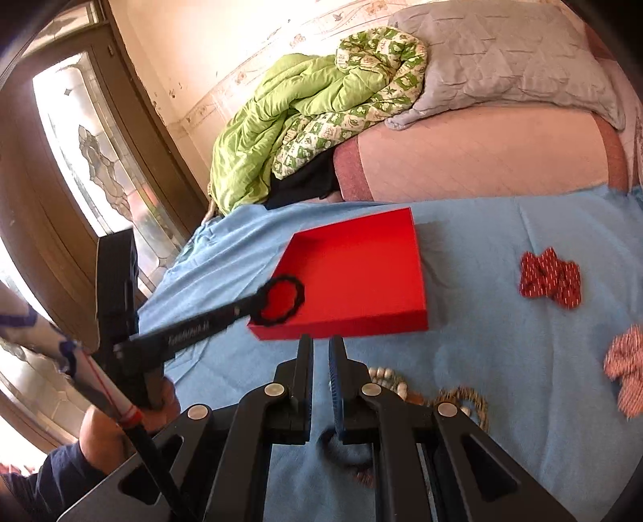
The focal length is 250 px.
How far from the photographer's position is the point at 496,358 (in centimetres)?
18.7

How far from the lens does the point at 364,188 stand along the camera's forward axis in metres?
0.56

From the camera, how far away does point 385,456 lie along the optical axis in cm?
4.7

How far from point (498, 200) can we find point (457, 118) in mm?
193

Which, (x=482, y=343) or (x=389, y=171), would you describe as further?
(x=389, y=171)

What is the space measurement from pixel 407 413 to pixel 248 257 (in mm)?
525

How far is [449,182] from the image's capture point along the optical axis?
17.52 inches

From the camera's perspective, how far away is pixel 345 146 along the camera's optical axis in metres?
0.55

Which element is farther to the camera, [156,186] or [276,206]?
[156,186]

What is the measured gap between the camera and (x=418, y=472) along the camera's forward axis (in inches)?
1.57

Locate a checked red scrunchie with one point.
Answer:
[627,369]

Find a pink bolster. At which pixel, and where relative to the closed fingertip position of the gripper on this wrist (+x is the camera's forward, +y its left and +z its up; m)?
(482, 157), offset (0.248, -0.336, 0.281)

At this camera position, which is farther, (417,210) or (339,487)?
(417,210)

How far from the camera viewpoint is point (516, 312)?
208 mm

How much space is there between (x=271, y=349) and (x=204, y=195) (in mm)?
1140

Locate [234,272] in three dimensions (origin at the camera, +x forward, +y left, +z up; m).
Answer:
(0.529, 0.185, 0.010)

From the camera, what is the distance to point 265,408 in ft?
0.21

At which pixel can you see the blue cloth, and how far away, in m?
(502, 341), 0.196 m

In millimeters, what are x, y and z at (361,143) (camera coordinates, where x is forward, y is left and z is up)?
(515, -105, 313)

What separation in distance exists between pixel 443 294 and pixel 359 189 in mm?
380
